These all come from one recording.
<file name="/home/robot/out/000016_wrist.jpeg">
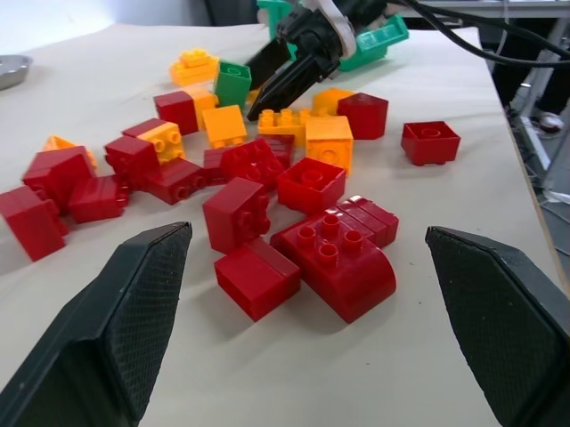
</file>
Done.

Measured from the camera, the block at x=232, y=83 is 316 millimetres away.
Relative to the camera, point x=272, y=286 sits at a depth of 160 millimetres.
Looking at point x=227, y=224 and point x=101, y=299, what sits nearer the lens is point x=101, y=299.
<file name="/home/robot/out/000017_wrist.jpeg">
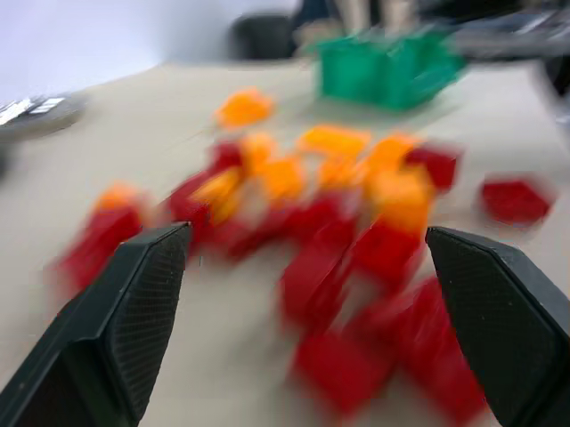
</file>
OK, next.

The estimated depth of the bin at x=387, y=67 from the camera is 420 millimetres.
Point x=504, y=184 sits 231 millimetres from the camera.
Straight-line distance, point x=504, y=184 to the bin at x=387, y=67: 247 millimetres.
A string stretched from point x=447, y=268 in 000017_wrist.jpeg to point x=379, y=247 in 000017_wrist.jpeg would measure 92 millimetres.
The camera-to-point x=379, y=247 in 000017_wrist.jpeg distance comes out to 182 millimetres.
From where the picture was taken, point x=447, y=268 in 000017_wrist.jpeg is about 90 millimetres away.
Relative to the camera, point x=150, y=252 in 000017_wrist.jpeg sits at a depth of 74 millimetres.
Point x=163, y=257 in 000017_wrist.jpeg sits 81 millimetres from the camera.
